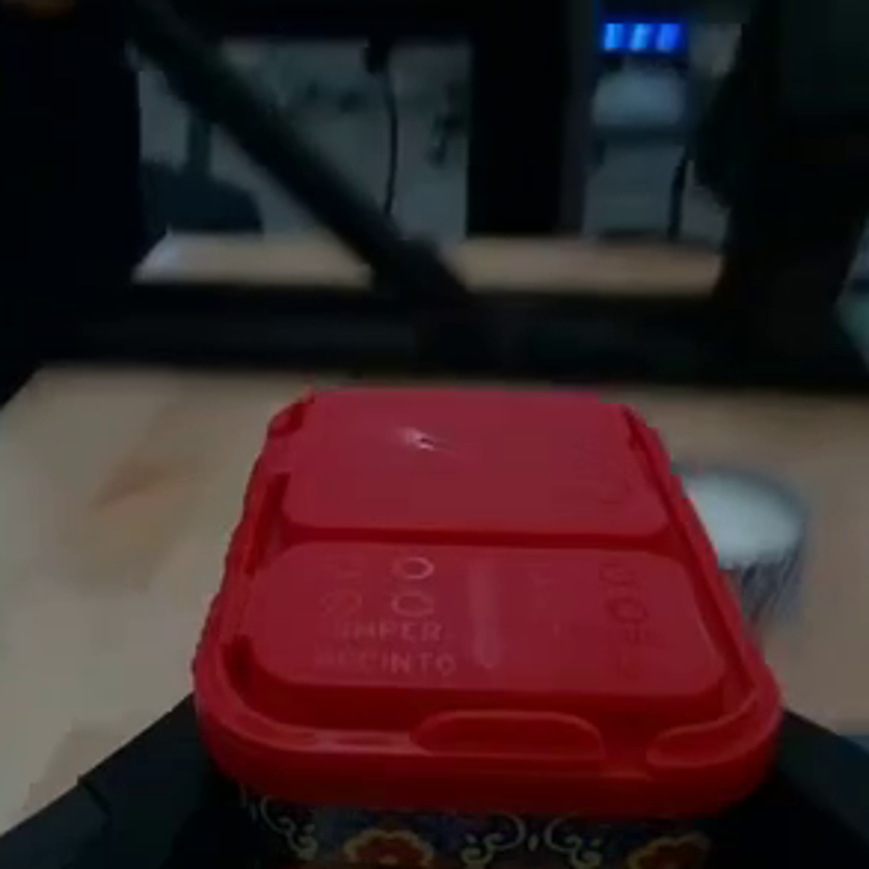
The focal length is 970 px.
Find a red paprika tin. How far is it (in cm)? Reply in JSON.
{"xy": [490, 692], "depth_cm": 7.1}
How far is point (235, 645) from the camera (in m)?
0.076
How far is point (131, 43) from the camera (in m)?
0.406
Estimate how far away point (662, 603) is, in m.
0.079
